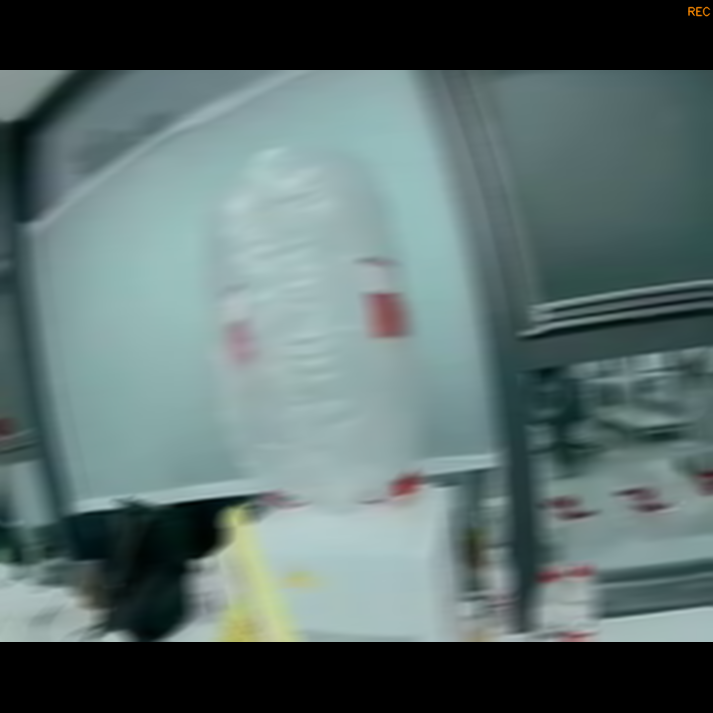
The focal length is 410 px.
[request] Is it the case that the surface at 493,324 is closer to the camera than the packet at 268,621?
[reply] no
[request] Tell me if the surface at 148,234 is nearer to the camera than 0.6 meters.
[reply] no
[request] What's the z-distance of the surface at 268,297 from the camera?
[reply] The surface at 268,297 sits about 0.497 meters away.
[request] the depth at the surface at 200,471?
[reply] 1.262 meters, roughly.
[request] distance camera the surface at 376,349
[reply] It's roughly 0.506 meters from the lens.
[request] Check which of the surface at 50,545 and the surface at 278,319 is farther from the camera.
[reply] That's the surface at 50,545.
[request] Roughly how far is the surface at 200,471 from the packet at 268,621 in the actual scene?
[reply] It's about 1.298 meters.
